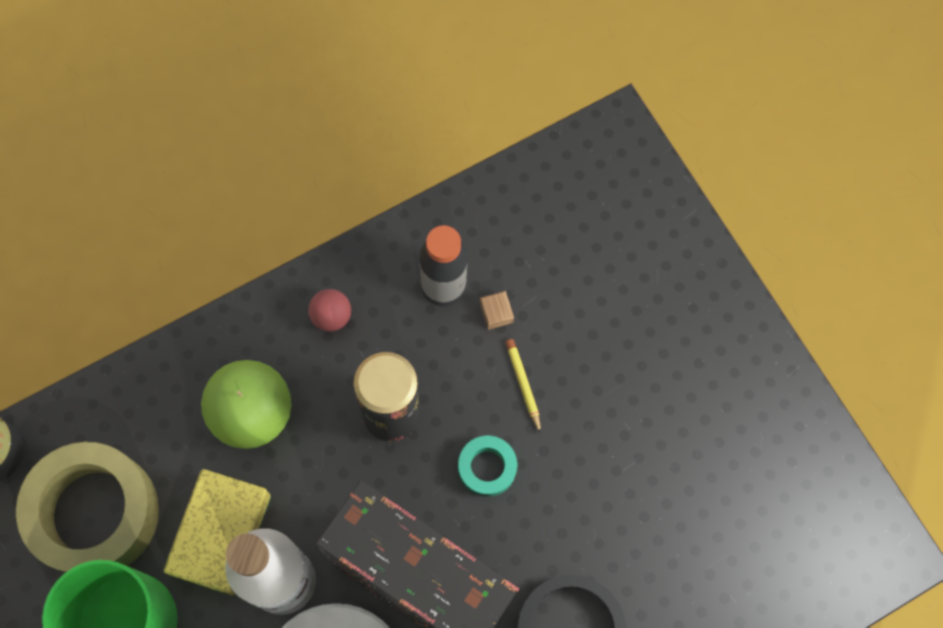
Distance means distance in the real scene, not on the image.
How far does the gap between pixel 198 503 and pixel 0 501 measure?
0.631ft

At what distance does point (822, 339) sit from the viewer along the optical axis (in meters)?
1.935

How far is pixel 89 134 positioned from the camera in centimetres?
200.1

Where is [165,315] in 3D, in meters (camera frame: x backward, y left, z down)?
(-1.922, 0.453, 0.002)

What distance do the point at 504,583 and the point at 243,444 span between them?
303 mm

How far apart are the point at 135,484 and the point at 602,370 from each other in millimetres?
444

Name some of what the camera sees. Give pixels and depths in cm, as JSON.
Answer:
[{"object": "pen", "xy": [523, 382], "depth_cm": 122.7}, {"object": "sponge", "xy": [214, 528], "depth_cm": 115.3}]

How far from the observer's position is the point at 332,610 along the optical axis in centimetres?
114.7

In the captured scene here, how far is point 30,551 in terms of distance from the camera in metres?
1.133

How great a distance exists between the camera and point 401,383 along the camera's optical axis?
3.592 ft

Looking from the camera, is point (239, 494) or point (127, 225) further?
point (127, 225)

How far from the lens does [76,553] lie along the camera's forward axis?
1.133 m

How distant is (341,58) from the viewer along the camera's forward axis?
204.8 cm

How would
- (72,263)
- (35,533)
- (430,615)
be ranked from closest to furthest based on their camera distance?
(430,615) → (35,533) → (72,263)

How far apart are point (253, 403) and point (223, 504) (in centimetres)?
9.6

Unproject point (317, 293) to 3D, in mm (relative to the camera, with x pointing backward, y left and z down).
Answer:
(-1224, 145, -19)

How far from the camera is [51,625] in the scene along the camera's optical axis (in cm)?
107.0

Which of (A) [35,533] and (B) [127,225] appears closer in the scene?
(A) [35,533]
